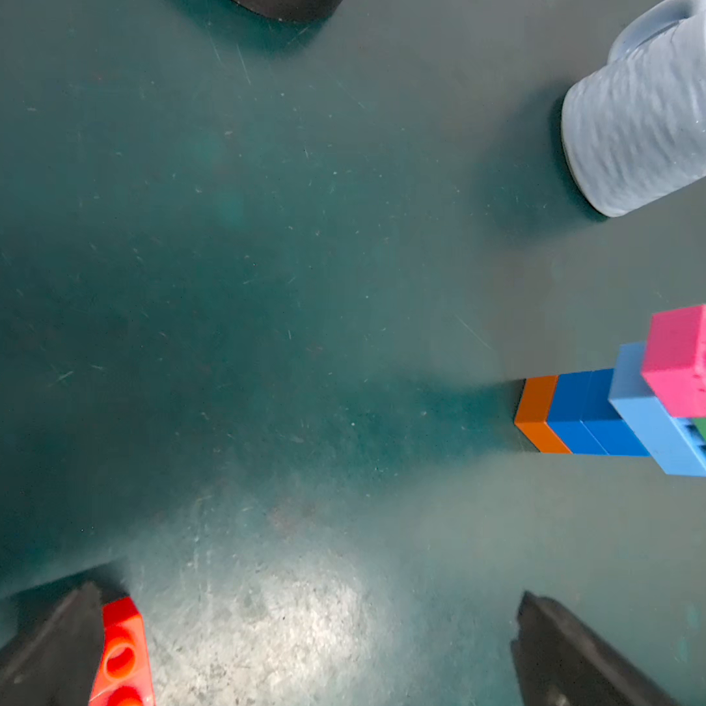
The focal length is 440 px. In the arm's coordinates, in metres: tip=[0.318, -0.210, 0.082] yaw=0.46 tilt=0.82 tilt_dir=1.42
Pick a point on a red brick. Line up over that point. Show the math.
Red brick: at (121, 679)
Where the gripper would land: (205, 561)
Offset right in the picture ~ -0.029 m
Offset up in the picture ~ -0.022 m
Picture right, in the arm's axes = (cos(yaw), sin(yaw)) = (cos(0.46), sin(0.46)) = (0.896, 0.444)
Picture up, in the arm's axes = (-sin(yaw), cos(yaw)) = (-0.444, 0.896)
Move = offset right * picture right + offset up * picture up = -0.029 * (0.896, 0.444) + (-0.022) * (-0.444, 0.896) = (-0.016, -0.033) m
Target = tip + move = (0.318, -0.210) + (-0.016, -0.033) = (0.302, -0.243) m
Length of the move = sqrt((-0.016)**2 + (-0.033)**2) = 0.037 m
Lined up before the move (within 0.02 m)? 0.037 >= 0.02, so no
